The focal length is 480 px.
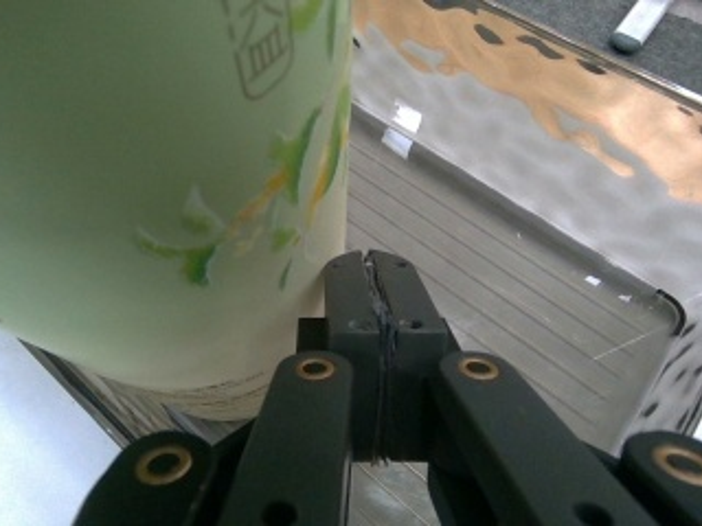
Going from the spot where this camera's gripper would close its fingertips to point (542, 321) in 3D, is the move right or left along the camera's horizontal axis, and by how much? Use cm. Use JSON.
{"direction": "right", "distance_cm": 6.9}

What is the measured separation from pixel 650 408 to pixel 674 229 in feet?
0.199

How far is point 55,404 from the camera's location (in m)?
0.164

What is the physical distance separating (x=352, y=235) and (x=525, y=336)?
76 mm

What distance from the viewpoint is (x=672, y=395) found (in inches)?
6.23

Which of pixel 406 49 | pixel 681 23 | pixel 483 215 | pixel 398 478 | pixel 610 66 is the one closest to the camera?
pixel 610 66

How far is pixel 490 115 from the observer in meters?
0.177

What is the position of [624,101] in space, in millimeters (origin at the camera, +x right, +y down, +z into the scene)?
(79, -47, 141)

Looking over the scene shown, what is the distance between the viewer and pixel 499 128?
179mm

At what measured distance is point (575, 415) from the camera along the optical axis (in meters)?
0.168

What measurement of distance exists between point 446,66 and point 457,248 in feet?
0.224

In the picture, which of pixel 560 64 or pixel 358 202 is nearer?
pixel 560 64

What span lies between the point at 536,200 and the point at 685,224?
1.99 inches

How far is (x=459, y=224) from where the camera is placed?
0.646ft

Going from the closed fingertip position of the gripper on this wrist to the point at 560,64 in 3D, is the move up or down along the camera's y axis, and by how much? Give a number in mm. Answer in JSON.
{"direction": "up", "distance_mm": 65}

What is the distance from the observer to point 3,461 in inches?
6.13

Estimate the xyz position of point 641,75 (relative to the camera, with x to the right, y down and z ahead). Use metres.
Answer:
(0.079, -0.051, 0.133)

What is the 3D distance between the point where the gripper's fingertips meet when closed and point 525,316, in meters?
0.094

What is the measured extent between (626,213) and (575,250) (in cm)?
2.6

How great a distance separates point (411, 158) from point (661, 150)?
92 millimetres

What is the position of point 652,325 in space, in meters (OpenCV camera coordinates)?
(0.110, 0.023, 0.181)

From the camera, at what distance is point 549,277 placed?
188mm

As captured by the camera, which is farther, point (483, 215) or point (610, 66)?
point (483, 215)

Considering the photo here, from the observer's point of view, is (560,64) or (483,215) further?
(483,215)

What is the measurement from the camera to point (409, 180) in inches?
8.07

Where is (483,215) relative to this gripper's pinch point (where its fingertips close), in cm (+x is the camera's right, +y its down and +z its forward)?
(5.2, -2.6, 8.6)

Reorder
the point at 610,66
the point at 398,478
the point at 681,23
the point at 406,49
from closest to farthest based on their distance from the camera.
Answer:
the point at 610,66
the point at 398,478
the point at 406,49
the point at 681,23
